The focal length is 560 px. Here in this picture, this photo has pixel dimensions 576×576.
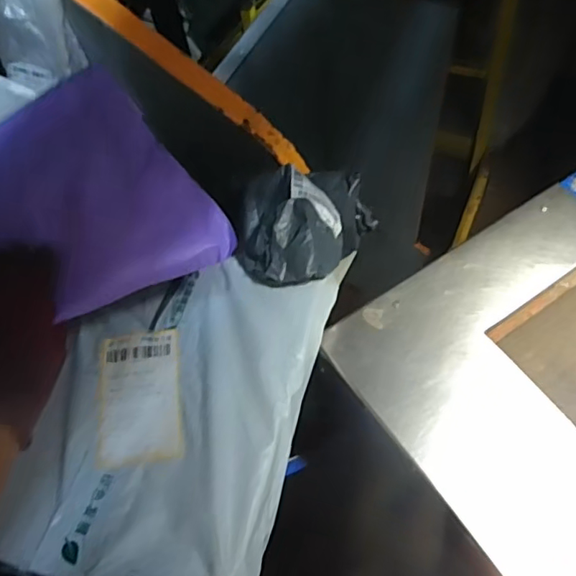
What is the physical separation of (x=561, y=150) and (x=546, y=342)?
1.450 metres

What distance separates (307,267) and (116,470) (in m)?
0.252

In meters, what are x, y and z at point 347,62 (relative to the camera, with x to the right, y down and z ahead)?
(0.156, -0.586, 1.460)

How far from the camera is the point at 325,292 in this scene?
0.579 meters

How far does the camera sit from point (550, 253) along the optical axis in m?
0.659

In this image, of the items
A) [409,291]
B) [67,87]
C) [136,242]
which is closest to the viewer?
[136,242]

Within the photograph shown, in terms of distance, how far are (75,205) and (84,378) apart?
160 millimetres

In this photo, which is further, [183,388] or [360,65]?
[360,65]

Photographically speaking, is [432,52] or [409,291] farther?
[432,52]

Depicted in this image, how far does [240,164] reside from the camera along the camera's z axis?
0.660 meters

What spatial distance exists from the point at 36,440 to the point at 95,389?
0.211 ft

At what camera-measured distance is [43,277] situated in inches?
19.10

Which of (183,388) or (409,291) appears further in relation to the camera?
(409,291)

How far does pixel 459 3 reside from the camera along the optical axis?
158.9 cm

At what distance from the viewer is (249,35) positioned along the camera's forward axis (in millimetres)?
1228

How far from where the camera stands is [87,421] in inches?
19.99

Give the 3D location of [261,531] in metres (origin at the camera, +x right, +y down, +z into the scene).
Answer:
(-0.022, 0.209, 0.475)

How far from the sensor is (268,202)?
0.635 m

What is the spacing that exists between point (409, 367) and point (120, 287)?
30.9cm

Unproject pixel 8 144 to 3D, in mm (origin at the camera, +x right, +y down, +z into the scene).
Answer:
(-265, -136, 546)

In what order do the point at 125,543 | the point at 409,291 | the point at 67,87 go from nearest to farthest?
the point at 125,543 < the point at 67,87 < the point at 409,291

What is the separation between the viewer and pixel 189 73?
658 millimetres

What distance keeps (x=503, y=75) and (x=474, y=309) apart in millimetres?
1275
